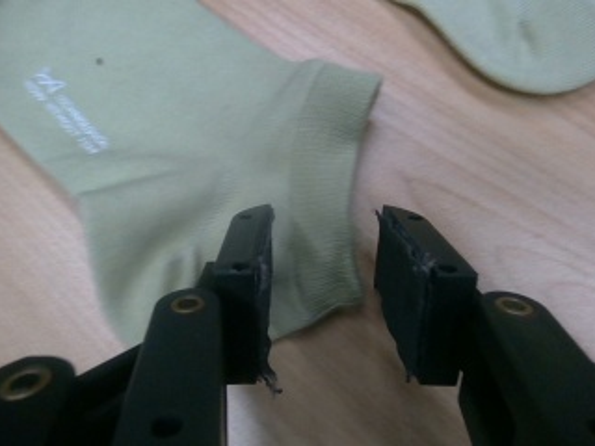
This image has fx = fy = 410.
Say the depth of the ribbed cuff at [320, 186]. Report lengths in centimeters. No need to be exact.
I'd estimate 12 centimeters.
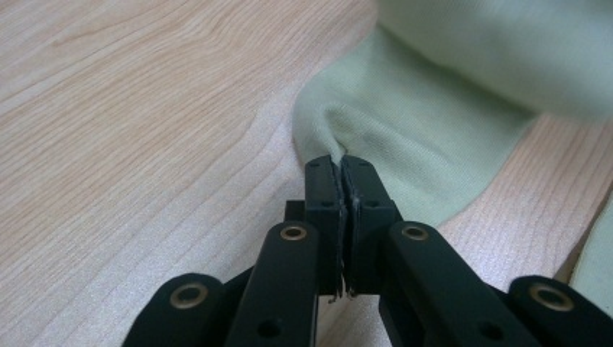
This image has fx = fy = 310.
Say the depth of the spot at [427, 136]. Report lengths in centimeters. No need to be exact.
I'd estimate 11 centimeters.
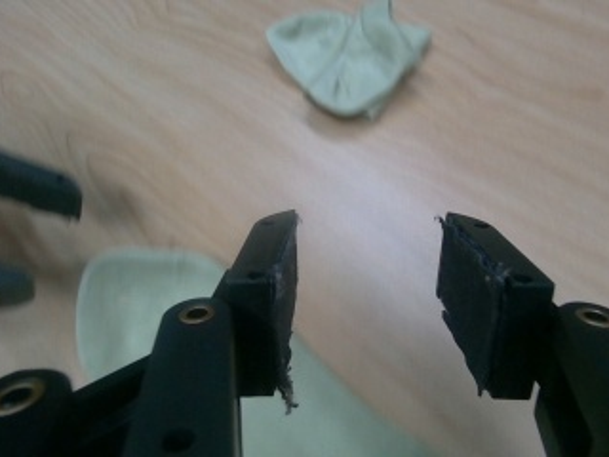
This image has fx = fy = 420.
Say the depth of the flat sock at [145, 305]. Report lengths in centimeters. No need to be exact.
I'd estimate 20 centimeters.
